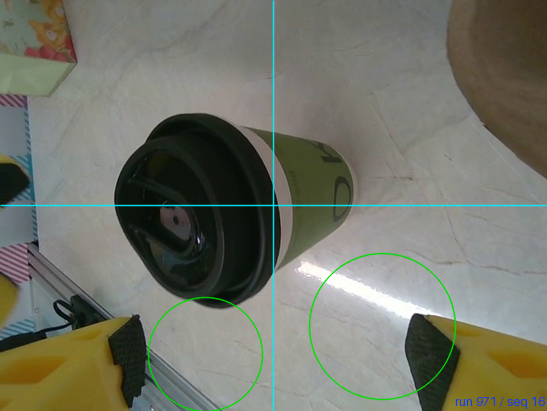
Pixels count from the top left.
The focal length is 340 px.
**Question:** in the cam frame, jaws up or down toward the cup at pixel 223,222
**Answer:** up

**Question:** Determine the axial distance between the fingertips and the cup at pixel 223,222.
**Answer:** about 4.0 cm

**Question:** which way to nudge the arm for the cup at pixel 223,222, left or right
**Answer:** left

